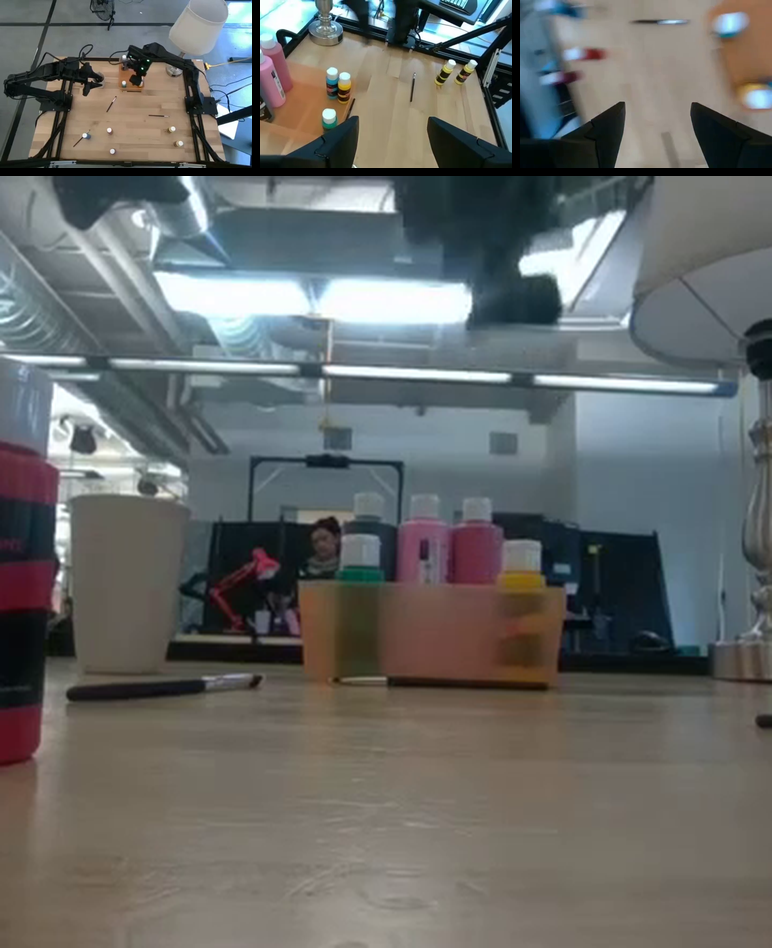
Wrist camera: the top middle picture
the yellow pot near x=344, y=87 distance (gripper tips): 32.9 centimeters
